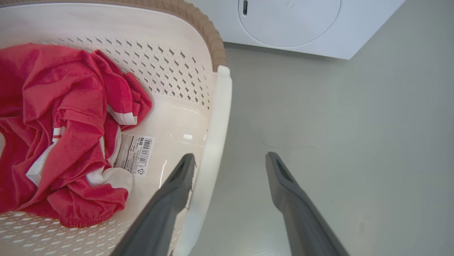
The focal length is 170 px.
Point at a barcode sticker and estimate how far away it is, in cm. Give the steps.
Location: (136, 148)
Edge pixels: (129, 171), (138, 135)
Size in the image = √((138 - 129)² + (171 - 135)²) = 37 px
True size ≈ 5.0 cm
Distance from the camera = focal length × true size / size in the image = 170 × 5.0 / 37 = 23.0 cm
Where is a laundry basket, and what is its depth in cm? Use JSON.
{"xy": [155, 36], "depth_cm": 16.5}
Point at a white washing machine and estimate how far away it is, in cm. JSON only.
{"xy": [325, 27], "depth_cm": 19.5}
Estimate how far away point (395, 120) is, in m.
0.242
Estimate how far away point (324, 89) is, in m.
0.263
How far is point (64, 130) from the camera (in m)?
0.187
